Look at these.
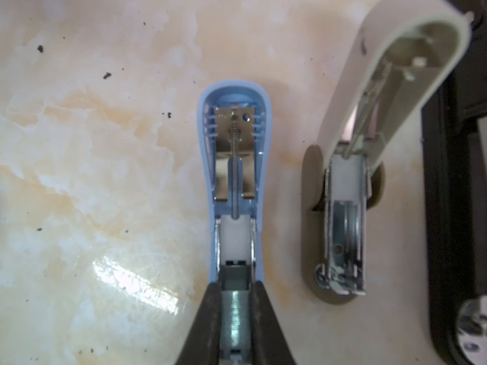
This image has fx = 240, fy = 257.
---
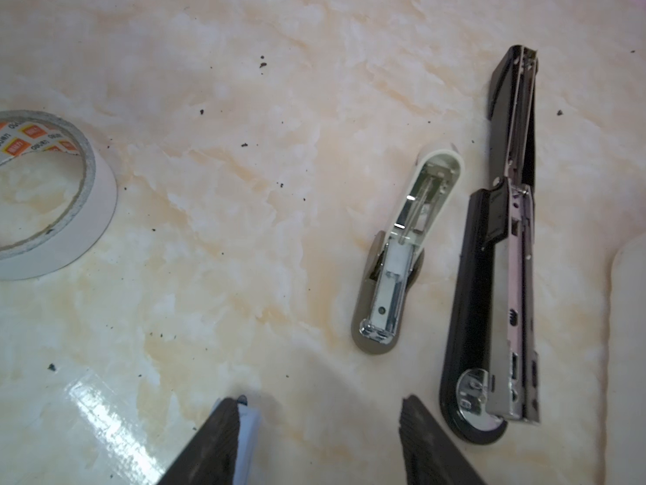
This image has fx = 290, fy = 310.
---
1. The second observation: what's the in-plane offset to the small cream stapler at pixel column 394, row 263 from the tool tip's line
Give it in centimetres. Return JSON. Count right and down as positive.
{"right_cm": 4.6, "down_cm": -0.2}
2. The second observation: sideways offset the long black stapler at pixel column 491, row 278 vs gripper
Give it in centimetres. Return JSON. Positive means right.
{"right_cm": 10.9}
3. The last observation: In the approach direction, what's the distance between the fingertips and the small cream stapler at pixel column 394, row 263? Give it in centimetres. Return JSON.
{"result_cm": 8.4}
